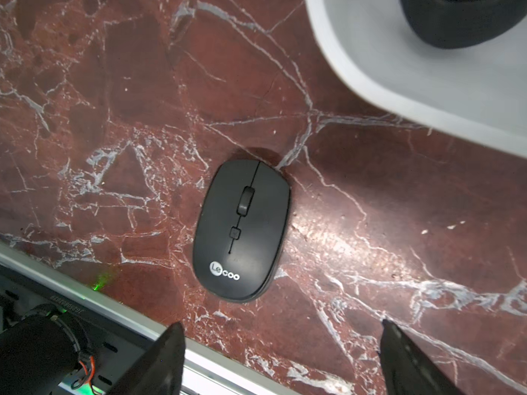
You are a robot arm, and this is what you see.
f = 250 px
From the hand's current position, the black mouse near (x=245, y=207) is to the left.
